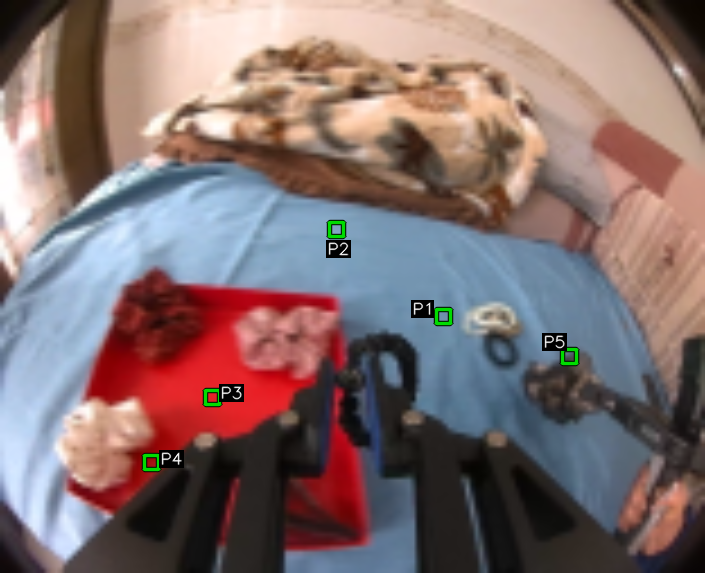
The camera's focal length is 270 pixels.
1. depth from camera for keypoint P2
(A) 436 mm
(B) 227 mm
A
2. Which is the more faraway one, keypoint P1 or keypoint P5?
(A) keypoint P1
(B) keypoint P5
A
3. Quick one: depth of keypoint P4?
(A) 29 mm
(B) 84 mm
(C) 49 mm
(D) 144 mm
D
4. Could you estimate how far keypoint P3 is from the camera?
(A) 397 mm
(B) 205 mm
B
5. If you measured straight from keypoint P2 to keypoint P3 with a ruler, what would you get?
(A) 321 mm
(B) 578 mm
A
